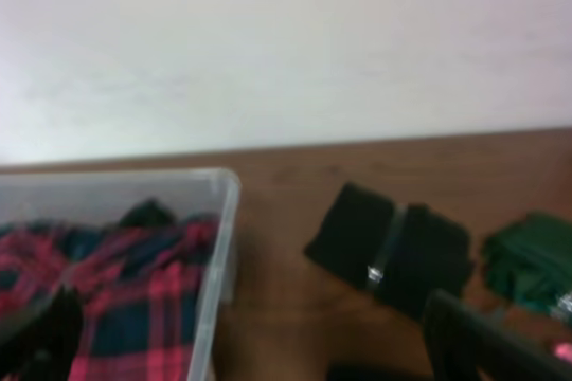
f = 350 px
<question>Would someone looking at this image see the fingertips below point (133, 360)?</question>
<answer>no</answer>
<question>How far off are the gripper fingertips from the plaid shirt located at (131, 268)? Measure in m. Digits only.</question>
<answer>0.268</answer>
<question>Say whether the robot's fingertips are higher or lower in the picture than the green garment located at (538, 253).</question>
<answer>lower</answer>
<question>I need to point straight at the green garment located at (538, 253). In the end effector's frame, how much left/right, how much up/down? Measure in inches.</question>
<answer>11.8 to the right, then 5.5 down</answer>
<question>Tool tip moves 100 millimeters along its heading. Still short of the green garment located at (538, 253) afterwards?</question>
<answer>yes</answer>
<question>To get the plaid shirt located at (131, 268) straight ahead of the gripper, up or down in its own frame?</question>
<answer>down</answer>
